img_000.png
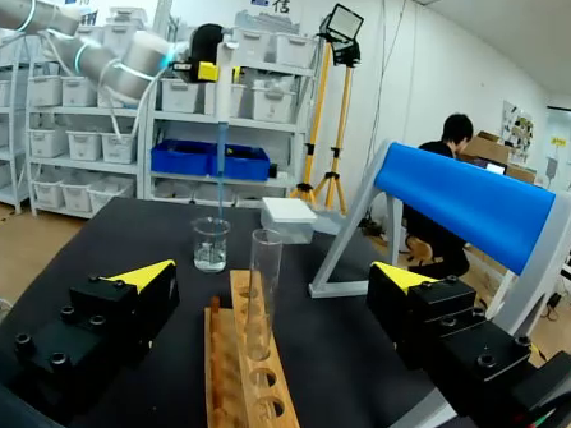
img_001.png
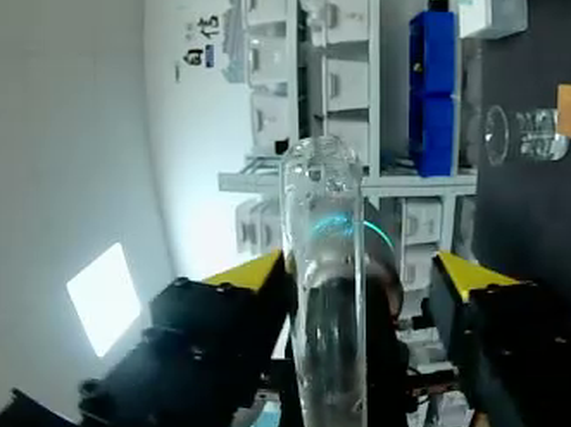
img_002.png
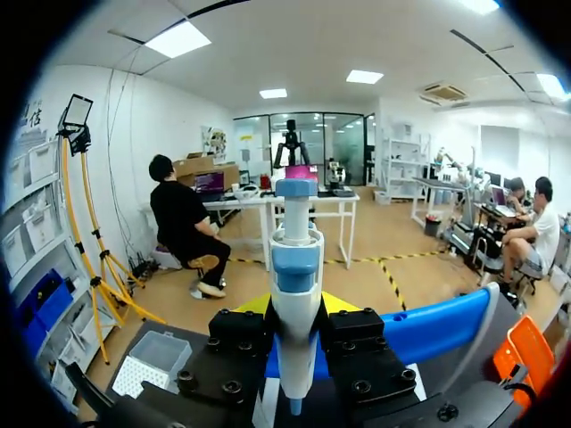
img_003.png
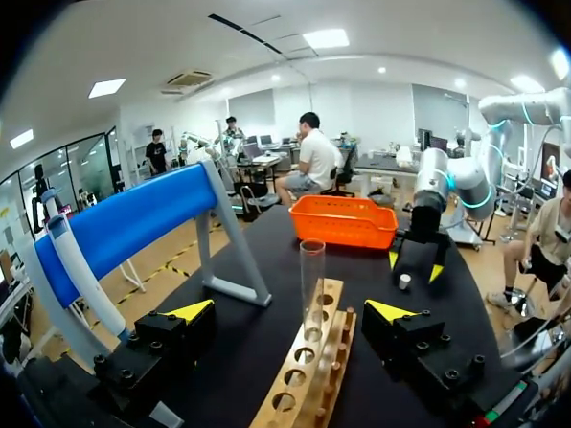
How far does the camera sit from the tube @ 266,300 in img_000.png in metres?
0.197 m.
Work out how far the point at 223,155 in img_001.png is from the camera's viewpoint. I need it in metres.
Roughly 2.568 m.
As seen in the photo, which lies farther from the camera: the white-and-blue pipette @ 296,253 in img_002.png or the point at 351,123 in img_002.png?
My answer is the point at 351,123 in img_002.png.
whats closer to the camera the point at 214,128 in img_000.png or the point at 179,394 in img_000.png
Closer: the point at 179,394 in img_000.png
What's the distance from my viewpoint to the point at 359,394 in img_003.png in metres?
I'd say 0.175 m.
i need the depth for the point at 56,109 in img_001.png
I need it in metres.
Approximately 1.725 m.
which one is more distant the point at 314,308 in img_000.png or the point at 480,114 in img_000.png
The point at 480,114 in img_000.png is further.
